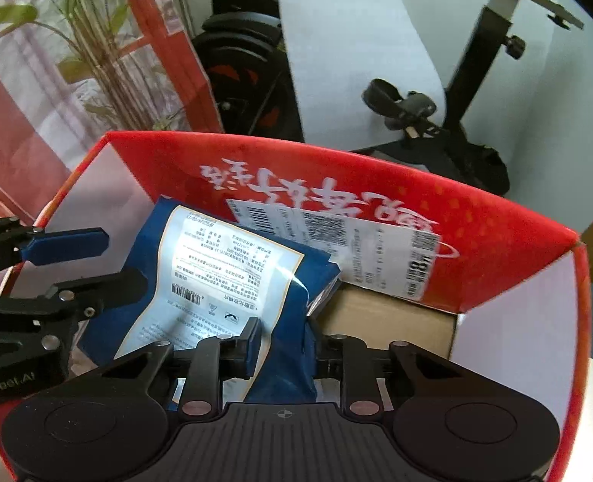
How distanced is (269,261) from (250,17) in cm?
64.6

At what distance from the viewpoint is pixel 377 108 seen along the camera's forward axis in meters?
0.433

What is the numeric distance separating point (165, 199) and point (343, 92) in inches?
18.39

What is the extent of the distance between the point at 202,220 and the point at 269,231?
0.045 meters

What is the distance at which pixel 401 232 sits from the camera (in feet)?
0.449

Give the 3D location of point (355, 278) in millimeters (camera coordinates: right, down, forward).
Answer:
(41, 25, 193)

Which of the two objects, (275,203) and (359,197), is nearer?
(359,197)

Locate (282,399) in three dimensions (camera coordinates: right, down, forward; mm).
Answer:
(-7, 87, 138)

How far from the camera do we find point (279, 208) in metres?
0.162

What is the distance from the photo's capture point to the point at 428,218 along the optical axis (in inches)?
4.80

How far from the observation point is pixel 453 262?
0.137 meters

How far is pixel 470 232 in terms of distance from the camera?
0.379 feet

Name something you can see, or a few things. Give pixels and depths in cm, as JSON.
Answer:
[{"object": "blue pack", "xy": [218, 266], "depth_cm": 16.5}]

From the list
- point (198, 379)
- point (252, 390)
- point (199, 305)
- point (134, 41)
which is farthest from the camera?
point (134, 41)

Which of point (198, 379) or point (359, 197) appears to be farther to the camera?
point (359, 197)

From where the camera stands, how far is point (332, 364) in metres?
0.095

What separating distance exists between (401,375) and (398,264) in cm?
9.2

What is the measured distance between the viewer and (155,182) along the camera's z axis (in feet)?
0.639
